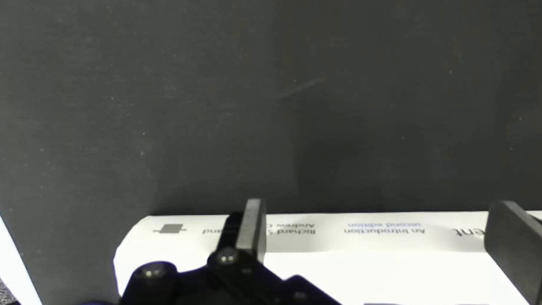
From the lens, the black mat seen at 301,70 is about 17.9 centimetres away.
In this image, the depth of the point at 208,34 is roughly 17.7 centimetres.
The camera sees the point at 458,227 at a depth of 17.7 centimetres.
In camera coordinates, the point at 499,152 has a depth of 18.5 centimetres.
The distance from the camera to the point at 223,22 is 17.5 centimetres.
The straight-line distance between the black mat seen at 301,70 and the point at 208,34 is 4.3 centimetres.
